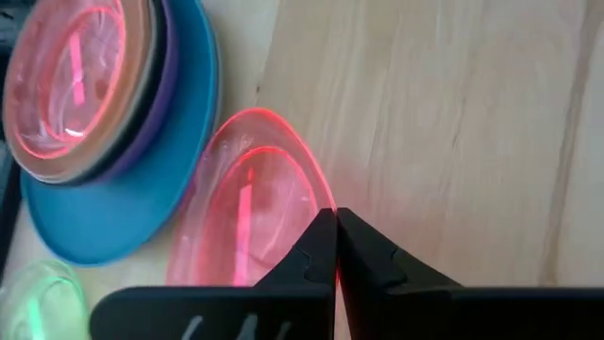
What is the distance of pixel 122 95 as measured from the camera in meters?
0.221

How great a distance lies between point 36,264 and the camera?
313 millimetres

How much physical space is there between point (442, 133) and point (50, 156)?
295 millimetres

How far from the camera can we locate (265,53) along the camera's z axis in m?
0.235

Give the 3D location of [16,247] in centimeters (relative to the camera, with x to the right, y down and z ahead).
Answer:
(-32.1, 8.3, 33.7)

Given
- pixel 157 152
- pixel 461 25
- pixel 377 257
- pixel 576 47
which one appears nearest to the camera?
pixel 377 257

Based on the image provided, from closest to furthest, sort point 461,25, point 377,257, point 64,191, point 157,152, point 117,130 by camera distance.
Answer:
point 377,257 → point 461,25 → point 117,130 → point 157,152 → point 64,191

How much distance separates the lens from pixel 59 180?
23.9cm

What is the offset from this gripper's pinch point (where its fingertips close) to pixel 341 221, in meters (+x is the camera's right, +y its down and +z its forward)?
(0.001, -0.004, -0.016)

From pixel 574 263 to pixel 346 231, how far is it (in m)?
0.133

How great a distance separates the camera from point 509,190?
0.158 meters

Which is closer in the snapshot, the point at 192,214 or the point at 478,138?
the point at 478,138

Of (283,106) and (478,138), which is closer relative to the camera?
(478,138)

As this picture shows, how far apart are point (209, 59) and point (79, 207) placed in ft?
0.631

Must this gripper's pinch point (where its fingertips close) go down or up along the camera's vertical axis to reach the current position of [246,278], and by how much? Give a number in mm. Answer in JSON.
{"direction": "down", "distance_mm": 50}

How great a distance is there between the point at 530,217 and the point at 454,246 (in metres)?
0.039

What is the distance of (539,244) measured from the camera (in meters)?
0.150

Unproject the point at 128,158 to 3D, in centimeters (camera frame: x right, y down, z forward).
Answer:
(-13.4, -1.1, 23.2)

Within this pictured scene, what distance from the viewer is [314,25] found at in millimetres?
221

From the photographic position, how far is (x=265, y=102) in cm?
22.9

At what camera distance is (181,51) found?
0.794 feet

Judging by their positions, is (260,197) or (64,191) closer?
(260,197)

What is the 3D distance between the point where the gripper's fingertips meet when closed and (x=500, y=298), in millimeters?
76

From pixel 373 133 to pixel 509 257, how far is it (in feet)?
0.324

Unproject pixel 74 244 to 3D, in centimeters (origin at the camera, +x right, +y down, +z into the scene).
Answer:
(-20.9, 6.4, 27.5)

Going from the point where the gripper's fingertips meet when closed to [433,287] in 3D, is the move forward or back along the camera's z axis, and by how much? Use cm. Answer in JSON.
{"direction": "back", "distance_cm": 5.3}

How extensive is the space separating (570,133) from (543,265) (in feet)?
0.220
